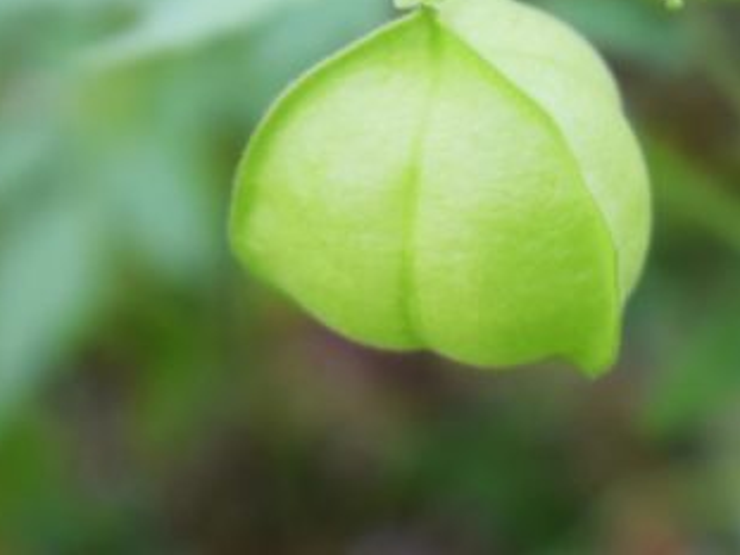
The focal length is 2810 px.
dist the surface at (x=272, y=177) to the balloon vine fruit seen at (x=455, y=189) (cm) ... 1.3
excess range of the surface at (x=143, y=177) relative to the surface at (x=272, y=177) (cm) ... 12.8
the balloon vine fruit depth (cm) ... 17.6
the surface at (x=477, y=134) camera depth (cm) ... 17.6
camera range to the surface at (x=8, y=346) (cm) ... 31.4
